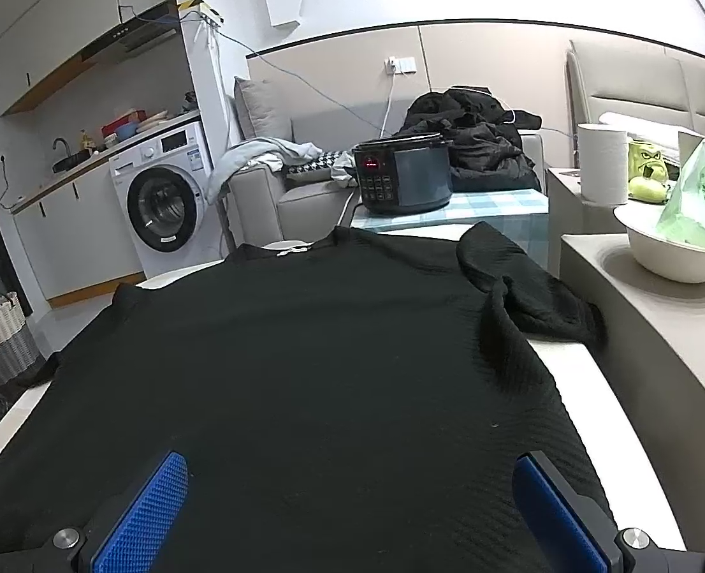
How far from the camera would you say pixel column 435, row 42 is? 2339 mm.
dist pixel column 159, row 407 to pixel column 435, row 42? 2832 mm.
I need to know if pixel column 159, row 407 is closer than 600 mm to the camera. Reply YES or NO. YES.
